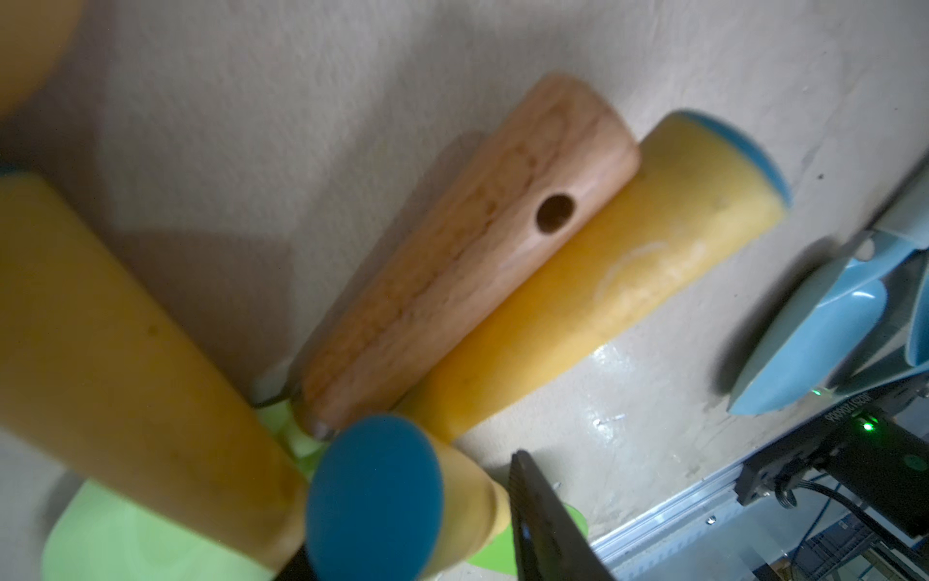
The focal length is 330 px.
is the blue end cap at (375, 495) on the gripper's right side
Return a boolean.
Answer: False
